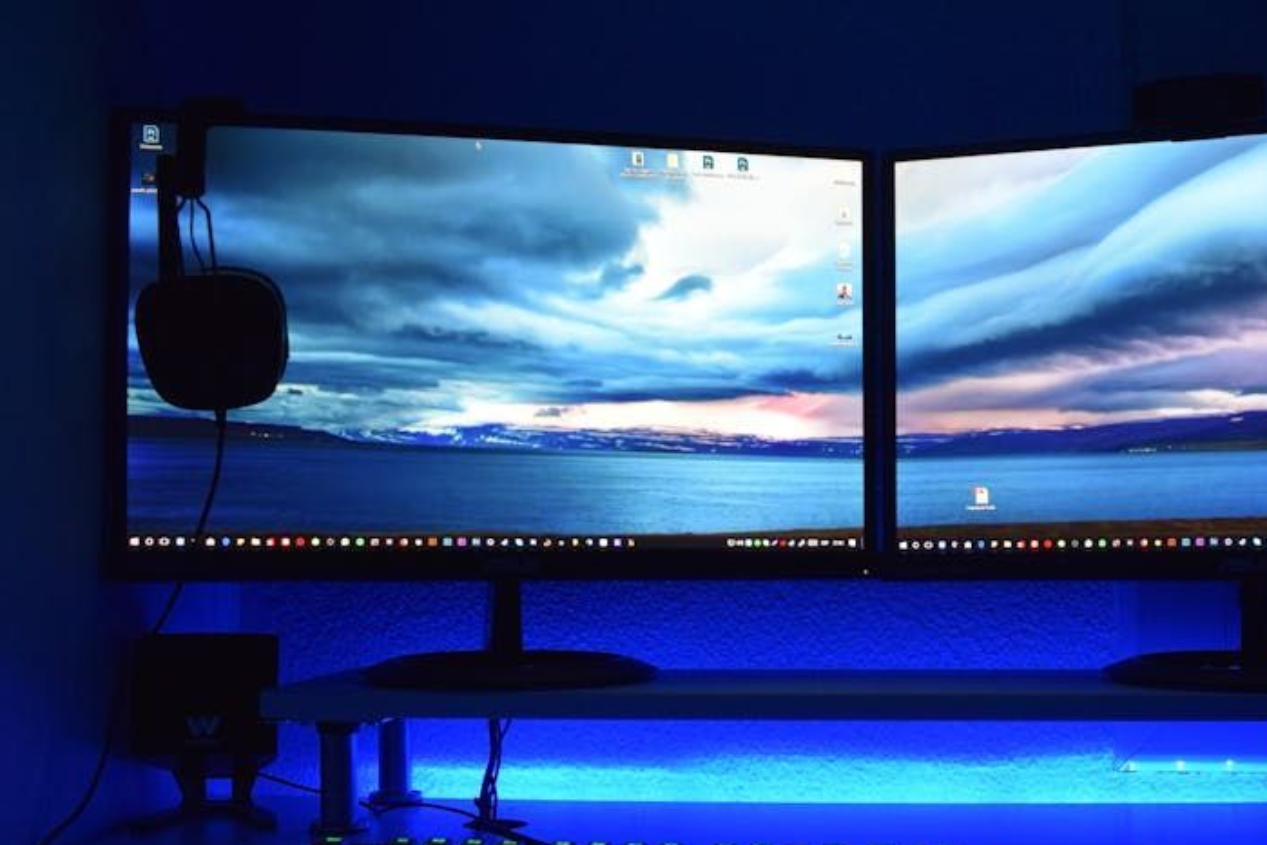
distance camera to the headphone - 1.118m
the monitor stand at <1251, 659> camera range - 1.170m
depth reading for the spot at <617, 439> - 1.185m
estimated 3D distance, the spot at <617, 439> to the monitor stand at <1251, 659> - 0.462m
